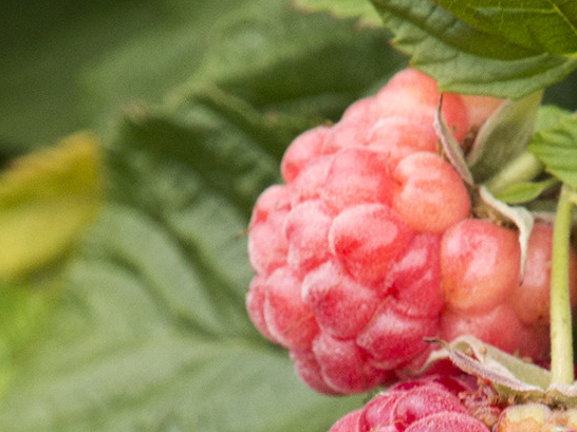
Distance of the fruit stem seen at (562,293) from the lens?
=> The camera is 16.9 cm from the fruit stem seen at (562,293).
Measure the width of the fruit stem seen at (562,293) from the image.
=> About 0.1 cm, judging by the image.
